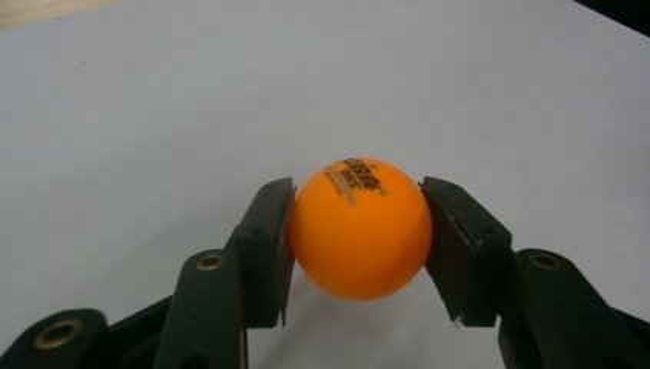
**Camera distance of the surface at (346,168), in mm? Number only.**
75

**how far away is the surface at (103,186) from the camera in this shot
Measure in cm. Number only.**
14.6

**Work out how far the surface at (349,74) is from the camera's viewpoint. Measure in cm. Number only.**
21.6

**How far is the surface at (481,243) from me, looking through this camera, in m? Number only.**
0.066

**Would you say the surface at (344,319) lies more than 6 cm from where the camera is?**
Yes.

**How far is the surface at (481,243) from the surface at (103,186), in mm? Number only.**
152

